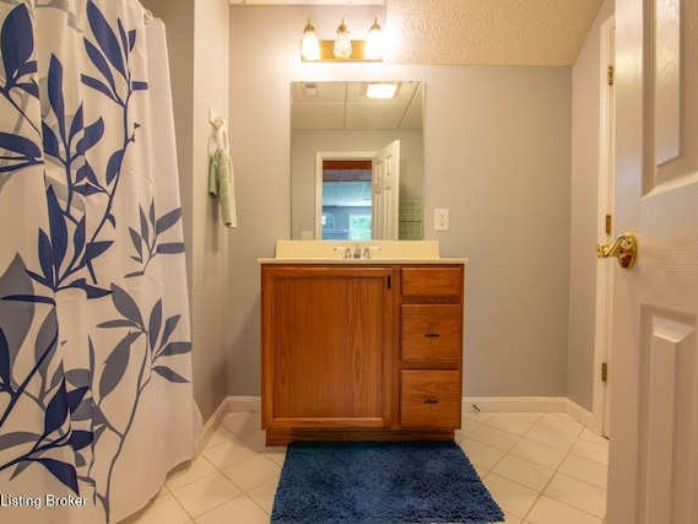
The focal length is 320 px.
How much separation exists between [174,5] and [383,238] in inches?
57.5

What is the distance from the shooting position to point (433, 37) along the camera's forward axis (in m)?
1.78

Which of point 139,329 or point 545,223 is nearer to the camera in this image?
point 139,329

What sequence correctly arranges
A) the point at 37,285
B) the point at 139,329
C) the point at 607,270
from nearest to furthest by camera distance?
the point at 37,285
the point at 139,329
the point at 607,270

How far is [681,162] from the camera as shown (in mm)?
510

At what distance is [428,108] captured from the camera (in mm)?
1881

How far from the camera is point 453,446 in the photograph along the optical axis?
1.51 m

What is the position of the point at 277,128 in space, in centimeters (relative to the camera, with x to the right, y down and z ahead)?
(-42, -78, 187)

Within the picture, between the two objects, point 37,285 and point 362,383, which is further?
point 362,383

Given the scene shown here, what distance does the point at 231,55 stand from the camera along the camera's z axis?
1.82 m

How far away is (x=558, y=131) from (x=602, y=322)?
42.7 inches

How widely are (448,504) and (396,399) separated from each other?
413 millimetres

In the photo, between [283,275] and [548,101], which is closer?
[283,275]

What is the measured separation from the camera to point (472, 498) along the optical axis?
1.18 m

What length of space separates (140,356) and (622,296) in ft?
4.35

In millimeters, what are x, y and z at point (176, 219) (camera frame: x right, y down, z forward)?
(-652, -162, 1201)

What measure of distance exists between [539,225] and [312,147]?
140 cm

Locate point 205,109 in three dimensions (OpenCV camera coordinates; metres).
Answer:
(-0.69, -0.73, 1.53)

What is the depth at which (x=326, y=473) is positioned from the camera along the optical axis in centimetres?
131

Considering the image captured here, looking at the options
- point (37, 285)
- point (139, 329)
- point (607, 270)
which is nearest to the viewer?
point (37, 285)

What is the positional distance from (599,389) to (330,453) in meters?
1.39

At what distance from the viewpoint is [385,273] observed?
1458 millimetres

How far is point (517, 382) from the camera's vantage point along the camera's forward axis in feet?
6.28
